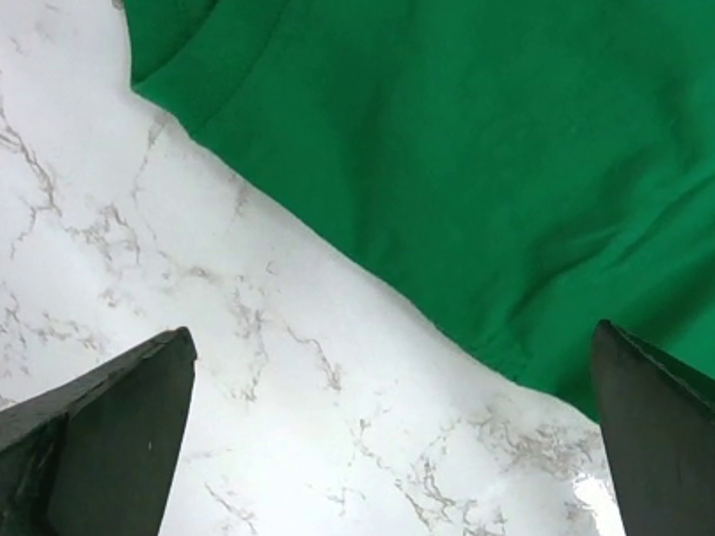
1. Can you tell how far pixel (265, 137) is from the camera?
About 8.4 inches.
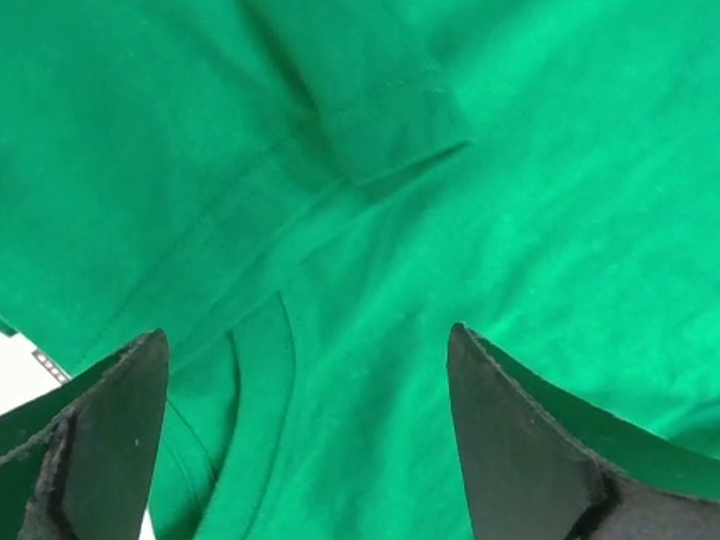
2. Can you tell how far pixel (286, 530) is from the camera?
About 9.9 inches.
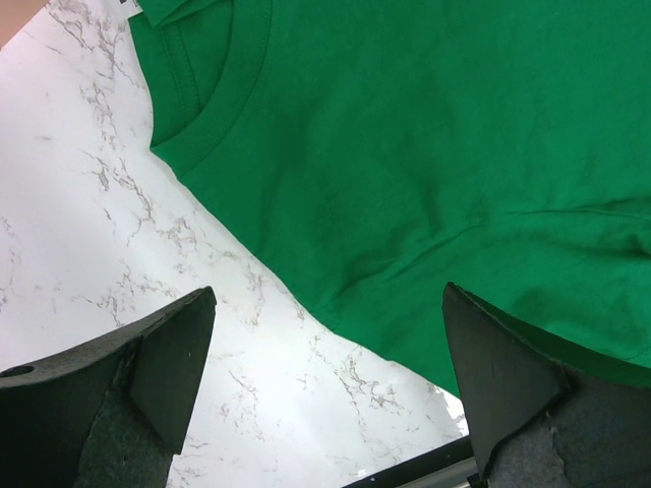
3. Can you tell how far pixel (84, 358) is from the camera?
About 3.2 inches.
